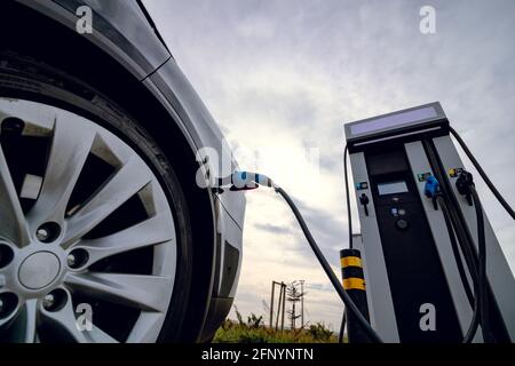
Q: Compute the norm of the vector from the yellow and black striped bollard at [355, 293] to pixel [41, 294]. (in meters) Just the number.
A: 2.13
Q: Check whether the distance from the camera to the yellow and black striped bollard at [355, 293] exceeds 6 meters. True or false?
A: false
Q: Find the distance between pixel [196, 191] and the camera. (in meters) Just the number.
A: 2.07
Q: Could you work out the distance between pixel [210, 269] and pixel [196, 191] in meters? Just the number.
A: 0.49
